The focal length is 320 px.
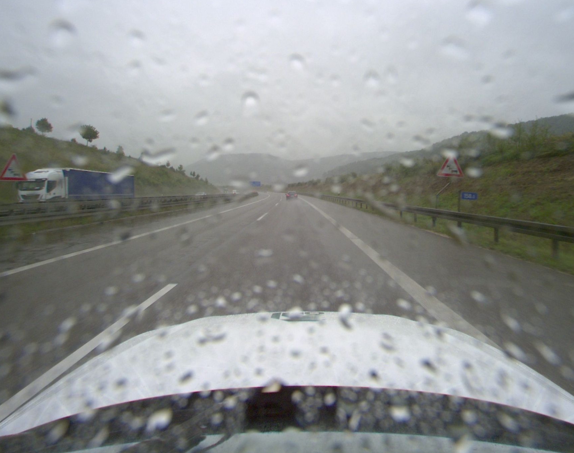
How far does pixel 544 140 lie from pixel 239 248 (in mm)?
18012

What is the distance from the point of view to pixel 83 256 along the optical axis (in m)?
8.36

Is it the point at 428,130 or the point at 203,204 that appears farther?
the point at 203,204

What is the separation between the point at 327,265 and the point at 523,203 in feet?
38.3

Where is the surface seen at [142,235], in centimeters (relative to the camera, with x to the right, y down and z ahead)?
(-535, 27, 1221)

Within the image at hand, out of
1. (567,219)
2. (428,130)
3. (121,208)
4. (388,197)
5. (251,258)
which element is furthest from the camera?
(388,197)

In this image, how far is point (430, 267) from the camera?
6.40 metres

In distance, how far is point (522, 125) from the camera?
730 inches

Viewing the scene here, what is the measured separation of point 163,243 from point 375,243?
620 cm

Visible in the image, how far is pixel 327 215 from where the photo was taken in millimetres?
19059

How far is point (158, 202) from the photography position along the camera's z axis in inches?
1013

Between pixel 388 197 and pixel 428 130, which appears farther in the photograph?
pixel 388 197

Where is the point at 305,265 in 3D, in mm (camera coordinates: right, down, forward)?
(359, 757, 6752)

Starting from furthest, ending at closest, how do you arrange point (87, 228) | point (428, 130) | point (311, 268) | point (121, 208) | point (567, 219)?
1. point (121, 208)
2. point (87, 228)
3. point (428, 130)
4. point (567, 219)
5. point (311, 268)

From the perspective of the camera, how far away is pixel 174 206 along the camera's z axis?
2865cm

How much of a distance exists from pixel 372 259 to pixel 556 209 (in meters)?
8.87

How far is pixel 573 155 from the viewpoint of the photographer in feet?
47.6

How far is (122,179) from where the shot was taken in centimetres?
4181

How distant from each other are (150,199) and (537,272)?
76.5 ft

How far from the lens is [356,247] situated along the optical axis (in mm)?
8748

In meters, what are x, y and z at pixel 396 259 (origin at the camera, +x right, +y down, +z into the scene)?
(2.39, 0.69, 7.16)

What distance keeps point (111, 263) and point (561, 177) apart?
16.7 meters
